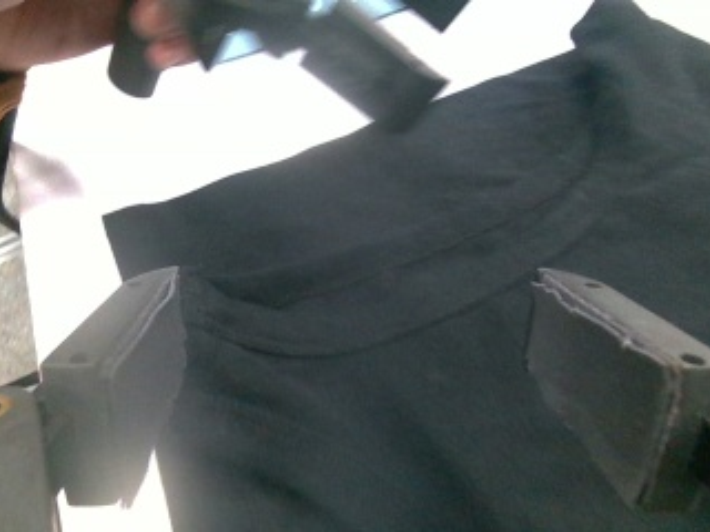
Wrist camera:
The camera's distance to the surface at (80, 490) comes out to 65 millimeters.
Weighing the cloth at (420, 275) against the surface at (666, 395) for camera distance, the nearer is the surface at (666, 395).
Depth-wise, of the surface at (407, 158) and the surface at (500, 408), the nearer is the surface at (500, 408).
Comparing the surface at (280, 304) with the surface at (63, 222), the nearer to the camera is the surface at (280, 304).
